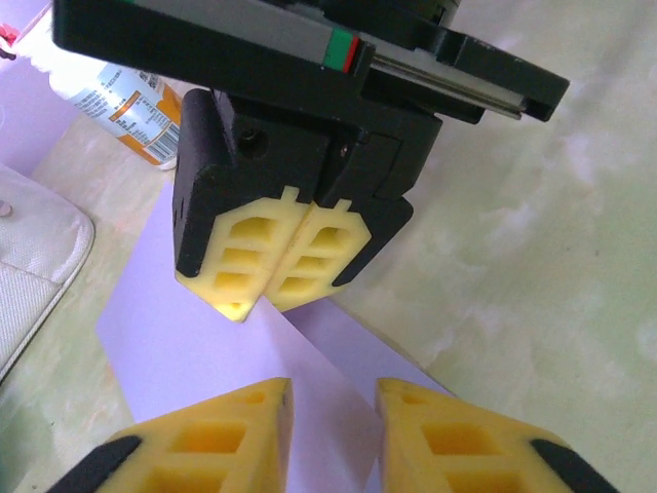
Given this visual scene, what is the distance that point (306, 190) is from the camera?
90 millimetres

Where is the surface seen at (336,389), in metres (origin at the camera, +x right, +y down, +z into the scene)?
(0.002, 0.034, 0.096)

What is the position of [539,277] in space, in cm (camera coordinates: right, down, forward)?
(6.5, 1.0, 12.4)

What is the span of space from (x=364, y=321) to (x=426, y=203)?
2.06 inches

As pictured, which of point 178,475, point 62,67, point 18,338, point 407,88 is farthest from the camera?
point 18,338

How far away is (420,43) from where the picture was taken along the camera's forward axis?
0.259 ft

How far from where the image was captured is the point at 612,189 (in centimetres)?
12.5

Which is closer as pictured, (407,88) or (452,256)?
(407,88)

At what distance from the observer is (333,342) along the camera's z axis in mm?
152

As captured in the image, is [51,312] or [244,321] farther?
[51,312]

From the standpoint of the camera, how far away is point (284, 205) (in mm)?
91

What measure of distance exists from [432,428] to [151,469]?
0.149ft

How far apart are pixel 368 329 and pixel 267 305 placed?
0.141 ft

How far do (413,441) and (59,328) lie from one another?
285 millimetres

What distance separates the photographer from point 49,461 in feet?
0.686

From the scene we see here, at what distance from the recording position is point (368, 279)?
15.7 cm

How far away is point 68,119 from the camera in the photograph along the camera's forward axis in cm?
50.6
